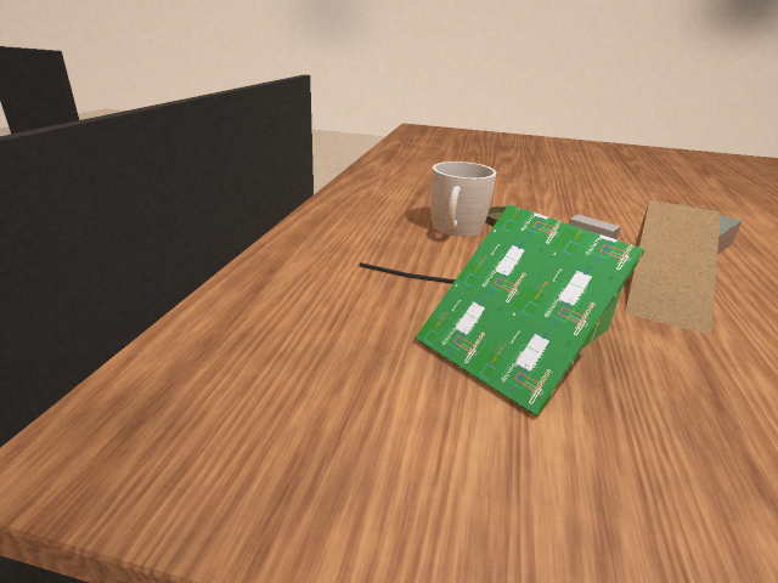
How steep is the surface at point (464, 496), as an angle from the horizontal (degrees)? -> 0°.
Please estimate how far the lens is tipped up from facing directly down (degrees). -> 61°.
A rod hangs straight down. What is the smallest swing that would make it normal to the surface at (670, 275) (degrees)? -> 22°.
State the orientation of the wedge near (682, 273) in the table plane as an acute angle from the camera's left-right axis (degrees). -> 63°.
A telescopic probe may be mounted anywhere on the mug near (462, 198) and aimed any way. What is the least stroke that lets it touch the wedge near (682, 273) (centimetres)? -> 18.1 cm.
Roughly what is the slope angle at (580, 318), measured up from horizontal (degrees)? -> 42°.
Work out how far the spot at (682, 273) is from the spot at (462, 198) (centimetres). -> 25.5 cm.
